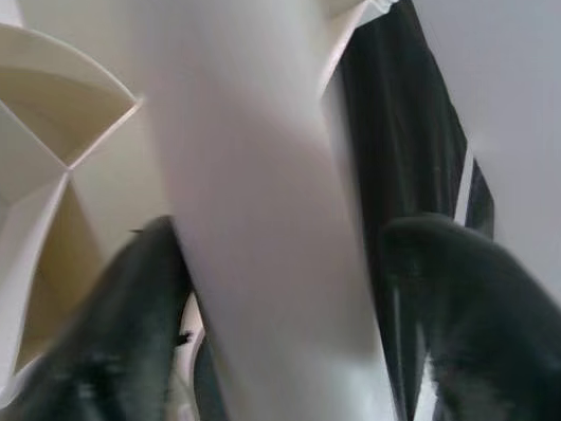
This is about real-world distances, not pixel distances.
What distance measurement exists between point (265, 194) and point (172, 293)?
2.5cm

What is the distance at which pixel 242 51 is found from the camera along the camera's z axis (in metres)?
0.075

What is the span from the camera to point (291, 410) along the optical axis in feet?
0.264

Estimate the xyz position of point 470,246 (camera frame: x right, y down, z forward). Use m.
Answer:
(0.034, 0.006, 0.078)

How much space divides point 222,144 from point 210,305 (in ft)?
0.105

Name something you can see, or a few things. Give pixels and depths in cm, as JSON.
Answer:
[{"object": "leg", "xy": [261, 221], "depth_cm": 7.6}]

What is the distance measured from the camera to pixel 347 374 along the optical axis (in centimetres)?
8.0

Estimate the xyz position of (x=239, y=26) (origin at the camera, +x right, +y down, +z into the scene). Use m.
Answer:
(-0.007, -0.033, 0.075)

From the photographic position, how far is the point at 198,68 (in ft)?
0.243

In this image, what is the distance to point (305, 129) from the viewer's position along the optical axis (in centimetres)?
8.0

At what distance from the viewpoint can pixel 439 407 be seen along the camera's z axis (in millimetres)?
72

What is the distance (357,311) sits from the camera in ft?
0.265

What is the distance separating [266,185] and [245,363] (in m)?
0.035

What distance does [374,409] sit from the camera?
84 millimetres
